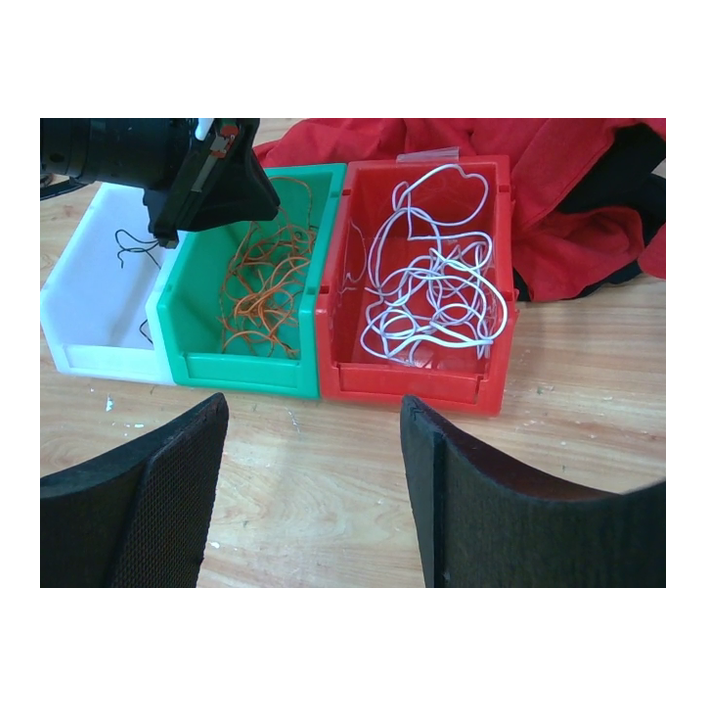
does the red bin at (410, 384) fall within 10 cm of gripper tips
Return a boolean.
False
